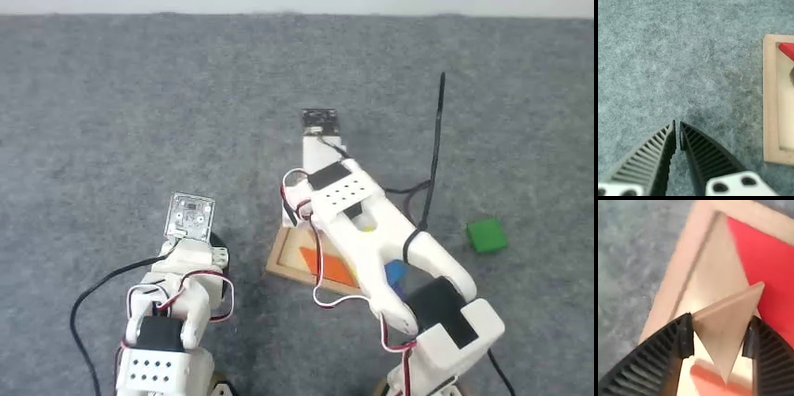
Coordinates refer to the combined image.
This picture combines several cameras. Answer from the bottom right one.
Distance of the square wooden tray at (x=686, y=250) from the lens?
About 0.129 m.
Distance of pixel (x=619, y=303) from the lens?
About 0.146 m.
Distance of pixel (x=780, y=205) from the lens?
About 0.117 m.
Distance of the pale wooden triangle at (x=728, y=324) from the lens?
About 0.121 m.
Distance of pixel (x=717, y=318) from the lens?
About 0.121 m.
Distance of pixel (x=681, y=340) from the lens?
About 0.116 m.
